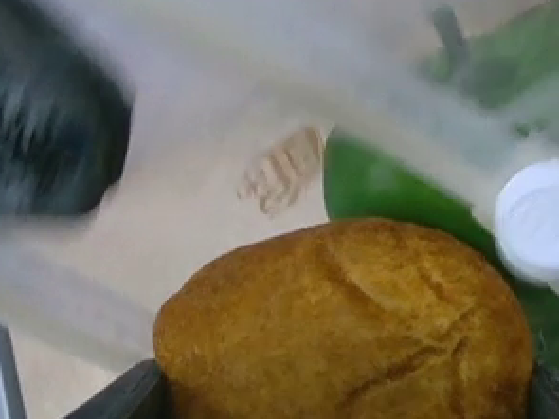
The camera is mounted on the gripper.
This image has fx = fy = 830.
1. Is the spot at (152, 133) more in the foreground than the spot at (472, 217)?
nope
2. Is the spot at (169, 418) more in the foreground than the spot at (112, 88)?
nope
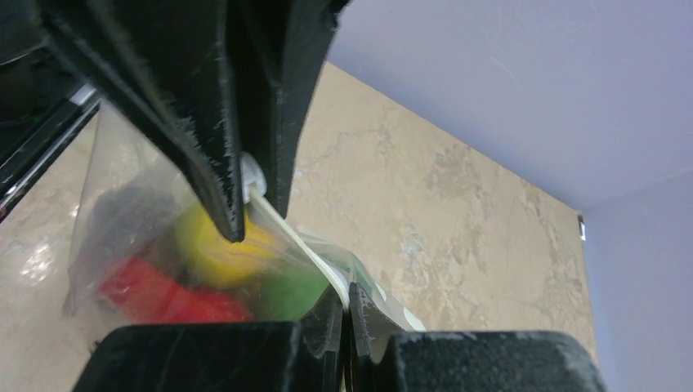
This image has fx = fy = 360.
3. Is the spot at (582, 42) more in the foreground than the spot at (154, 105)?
nope
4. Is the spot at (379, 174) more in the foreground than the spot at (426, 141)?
yep
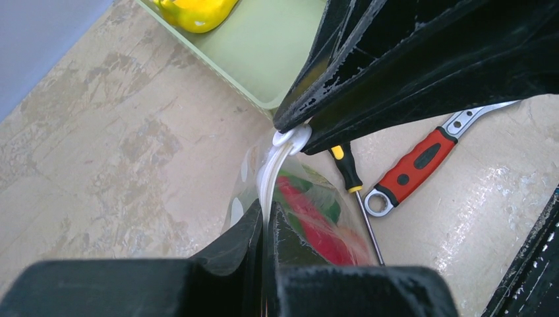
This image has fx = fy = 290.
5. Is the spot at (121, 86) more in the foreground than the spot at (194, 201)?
nope
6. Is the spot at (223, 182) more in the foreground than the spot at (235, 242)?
nope
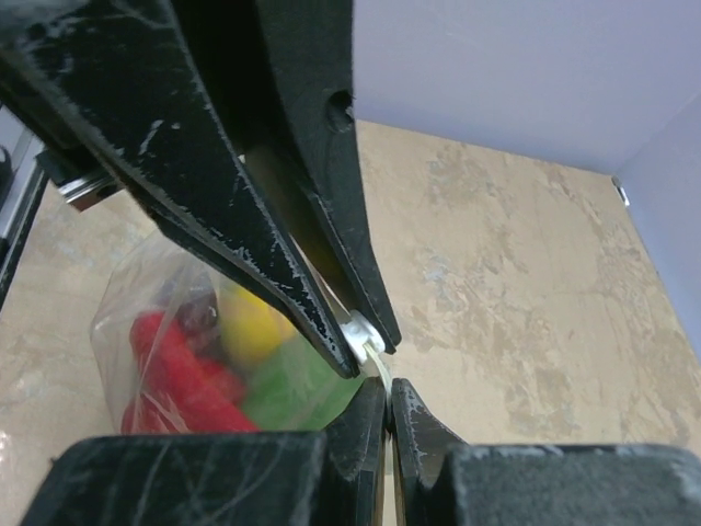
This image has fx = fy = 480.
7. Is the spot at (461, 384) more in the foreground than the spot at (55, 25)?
nope
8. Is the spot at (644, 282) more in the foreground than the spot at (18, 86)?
nope
